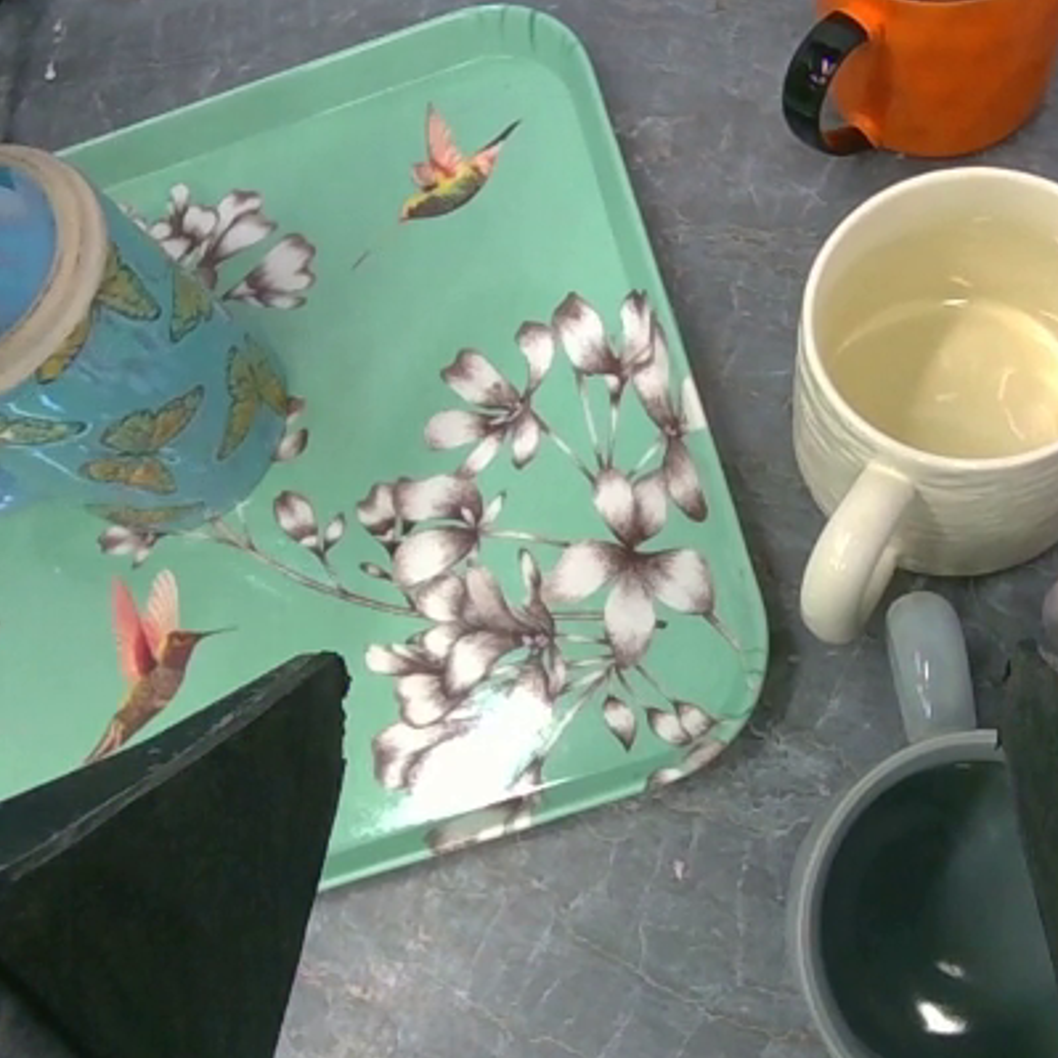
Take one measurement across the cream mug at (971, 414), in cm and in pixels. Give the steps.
Physical span ≈ 11.8 cm
Edge pixels: (971, 168), (971, 574)
Span in the image = 574 - 168 = 406 px
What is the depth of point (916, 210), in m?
0.325
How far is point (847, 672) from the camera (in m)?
0.364
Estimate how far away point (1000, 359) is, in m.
0.379
